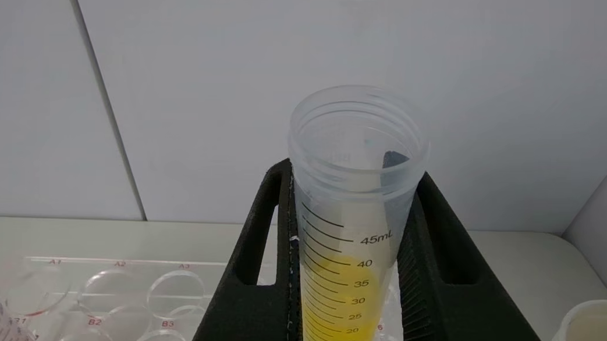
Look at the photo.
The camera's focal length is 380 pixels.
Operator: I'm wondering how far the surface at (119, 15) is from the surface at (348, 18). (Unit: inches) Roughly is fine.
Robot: 5
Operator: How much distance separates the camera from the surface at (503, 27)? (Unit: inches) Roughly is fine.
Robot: 9
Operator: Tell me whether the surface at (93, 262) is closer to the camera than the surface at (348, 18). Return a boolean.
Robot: false
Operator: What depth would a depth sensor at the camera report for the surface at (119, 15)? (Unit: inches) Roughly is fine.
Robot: 9
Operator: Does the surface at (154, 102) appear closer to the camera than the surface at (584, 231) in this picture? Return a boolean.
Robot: true
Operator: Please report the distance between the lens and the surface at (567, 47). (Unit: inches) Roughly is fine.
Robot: 10
